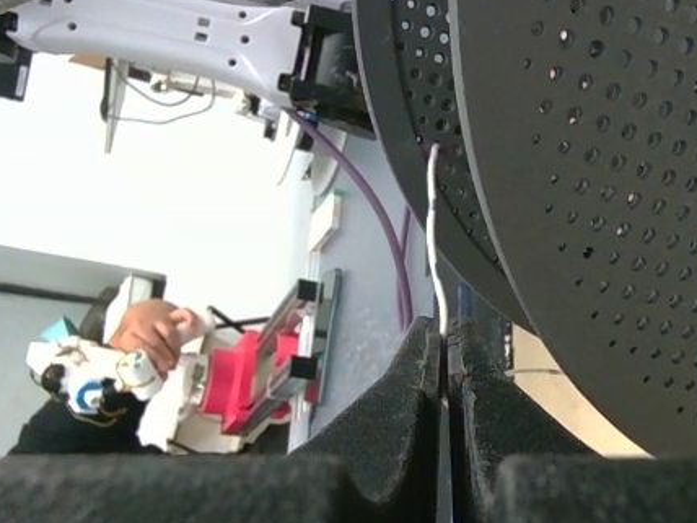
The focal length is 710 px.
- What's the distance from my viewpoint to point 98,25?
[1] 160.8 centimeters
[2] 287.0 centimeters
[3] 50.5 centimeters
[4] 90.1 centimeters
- 3
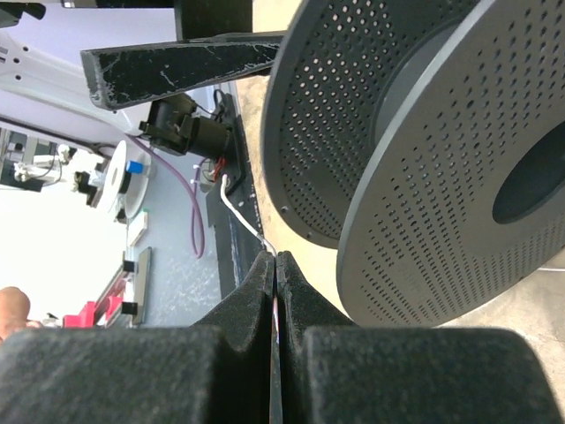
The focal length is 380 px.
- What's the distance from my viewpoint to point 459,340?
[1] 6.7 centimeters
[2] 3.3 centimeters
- 2
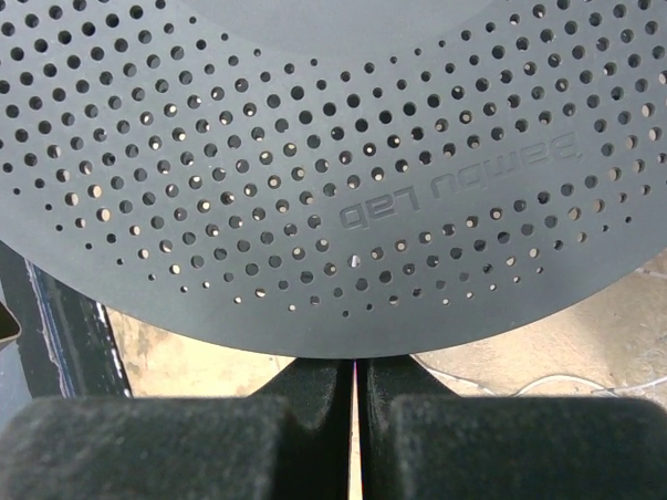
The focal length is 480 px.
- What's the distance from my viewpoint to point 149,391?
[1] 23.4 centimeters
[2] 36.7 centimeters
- 2
